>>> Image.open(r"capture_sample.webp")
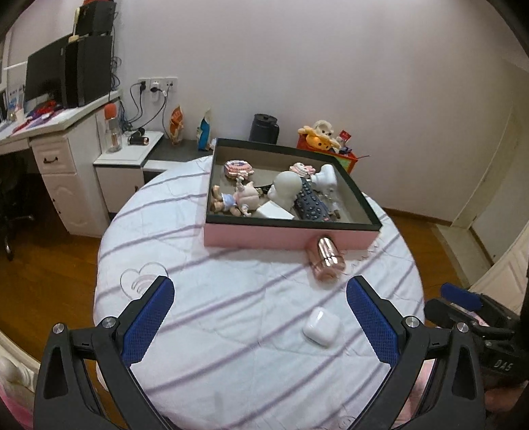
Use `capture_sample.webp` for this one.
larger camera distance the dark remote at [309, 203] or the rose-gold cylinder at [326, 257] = the dark remote
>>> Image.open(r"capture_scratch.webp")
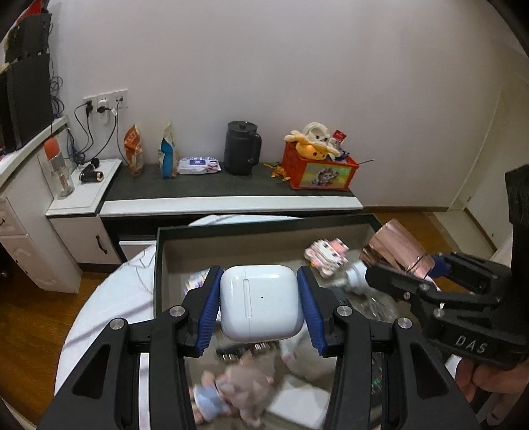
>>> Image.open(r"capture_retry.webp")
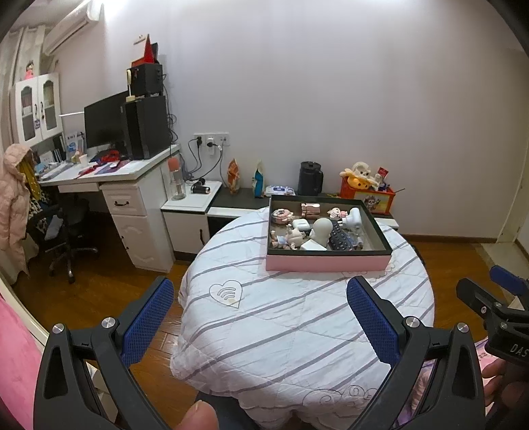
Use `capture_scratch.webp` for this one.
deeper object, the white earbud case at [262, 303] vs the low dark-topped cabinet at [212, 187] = the low dark-topped cabinet
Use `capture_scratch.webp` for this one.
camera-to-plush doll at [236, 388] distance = 0.114 m
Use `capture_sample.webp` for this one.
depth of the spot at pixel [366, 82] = 1.020 m
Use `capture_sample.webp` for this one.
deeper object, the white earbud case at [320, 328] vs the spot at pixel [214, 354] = the white earbud case at [320, 328]
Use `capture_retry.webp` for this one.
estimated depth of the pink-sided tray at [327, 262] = 0.419 m
